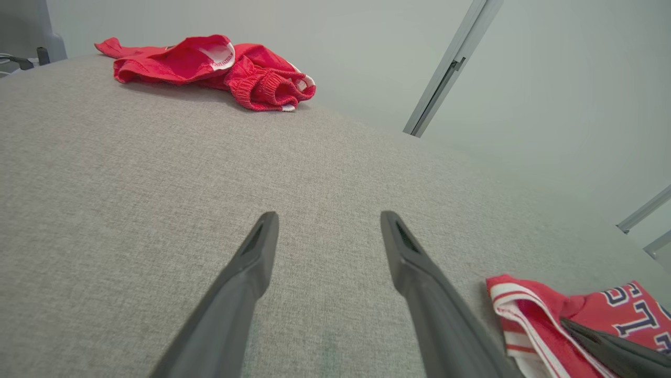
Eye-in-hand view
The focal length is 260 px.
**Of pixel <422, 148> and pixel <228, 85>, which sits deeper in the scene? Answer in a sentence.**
Pixel <422, 148> sits farther back.

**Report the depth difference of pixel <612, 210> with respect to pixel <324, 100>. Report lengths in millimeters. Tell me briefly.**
About 255 millimetres further away.

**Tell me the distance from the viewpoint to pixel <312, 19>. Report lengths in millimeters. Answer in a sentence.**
It's roughly 621 millimetres from the lens.

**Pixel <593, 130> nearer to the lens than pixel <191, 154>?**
No

